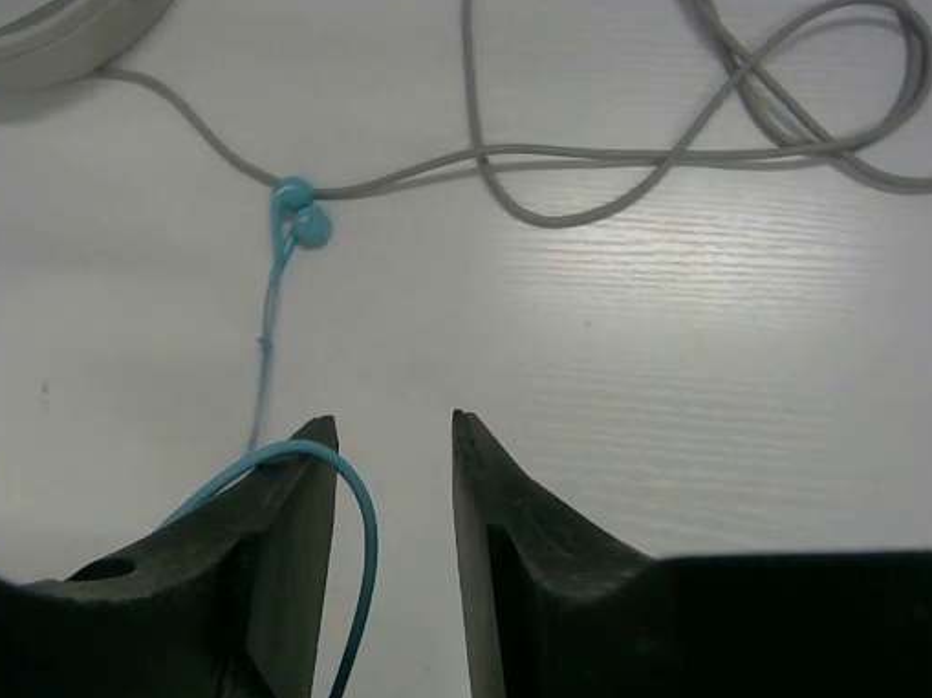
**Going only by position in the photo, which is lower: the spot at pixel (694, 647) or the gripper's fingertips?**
the spot at pixel (694, 647)

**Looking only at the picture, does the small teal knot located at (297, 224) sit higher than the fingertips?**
yes

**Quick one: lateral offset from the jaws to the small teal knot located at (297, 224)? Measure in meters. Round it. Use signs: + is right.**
-0.05

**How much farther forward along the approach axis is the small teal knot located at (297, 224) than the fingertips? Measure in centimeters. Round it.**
17

